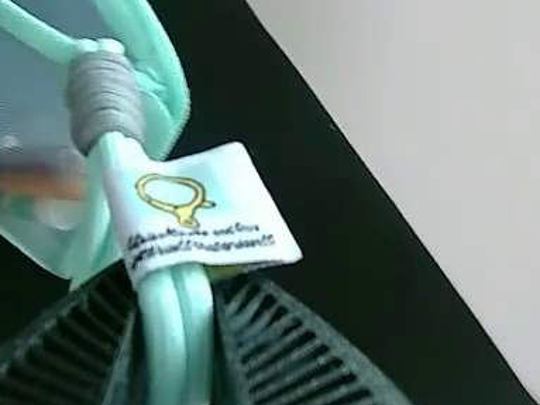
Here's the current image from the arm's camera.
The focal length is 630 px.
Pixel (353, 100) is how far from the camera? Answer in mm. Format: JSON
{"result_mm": 479}
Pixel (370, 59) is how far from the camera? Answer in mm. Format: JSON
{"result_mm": 454}
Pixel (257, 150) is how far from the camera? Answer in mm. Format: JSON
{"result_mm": 457}
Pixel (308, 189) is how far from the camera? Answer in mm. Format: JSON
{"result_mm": 467}
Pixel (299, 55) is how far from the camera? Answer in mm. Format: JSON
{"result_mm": 493}
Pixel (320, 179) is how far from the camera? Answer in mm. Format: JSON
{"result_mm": 477}
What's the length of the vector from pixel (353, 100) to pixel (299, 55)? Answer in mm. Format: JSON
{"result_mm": 56}
